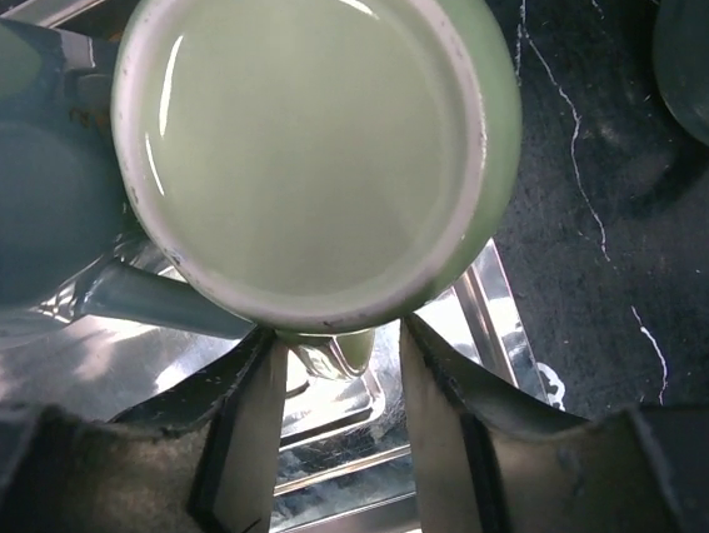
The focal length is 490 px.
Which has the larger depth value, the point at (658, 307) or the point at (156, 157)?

the point at (658, 307)

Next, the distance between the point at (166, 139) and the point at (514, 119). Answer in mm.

66 millimeters

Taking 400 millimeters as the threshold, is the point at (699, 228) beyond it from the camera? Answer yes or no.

no

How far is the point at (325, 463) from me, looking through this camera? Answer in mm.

220 millimeters

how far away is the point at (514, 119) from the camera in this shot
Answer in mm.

90 millimeters

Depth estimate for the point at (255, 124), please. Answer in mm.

91 millimeters

